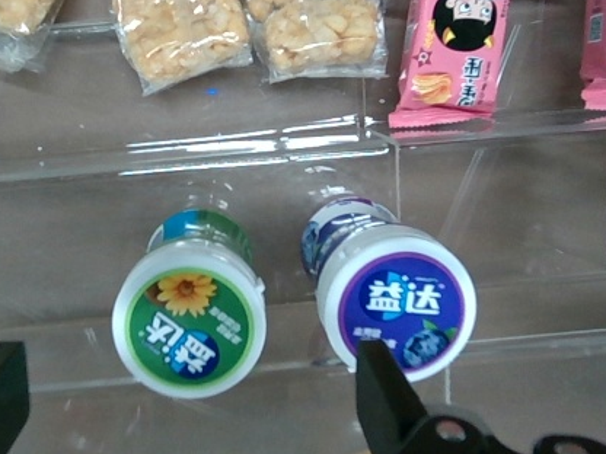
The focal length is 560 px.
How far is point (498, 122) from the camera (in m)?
0.36
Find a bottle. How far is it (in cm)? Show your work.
Position in the image: (193, 316)
Endpoints: (133, 270), (263, 347)
Size in the image = √((263 − 133)² + (347 − 270)²) = 151 px
Real size ≈ 5.4 cm
Distance = focal length × real size / size in the image = 560 × 5.4 / 151 = 20.0 cm
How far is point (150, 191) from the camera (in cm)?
36.3
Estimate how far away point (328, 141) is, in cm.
36.2
